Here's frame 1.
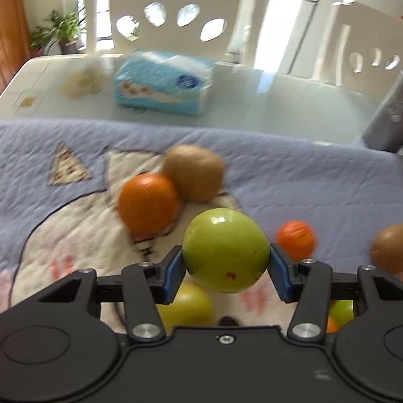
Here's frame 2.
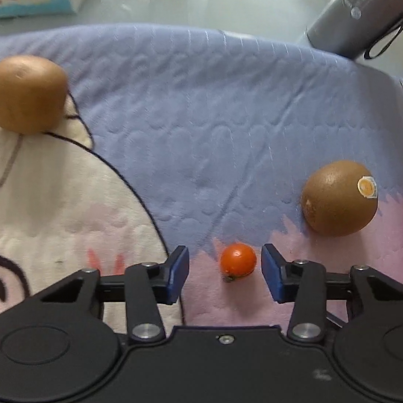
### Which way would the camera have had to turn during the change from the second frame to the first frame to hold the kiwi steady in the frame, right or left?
left

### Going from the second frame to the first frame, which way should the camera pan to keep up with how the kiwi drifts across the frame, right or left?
left

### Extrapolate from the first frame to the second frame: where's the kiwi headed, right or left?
right

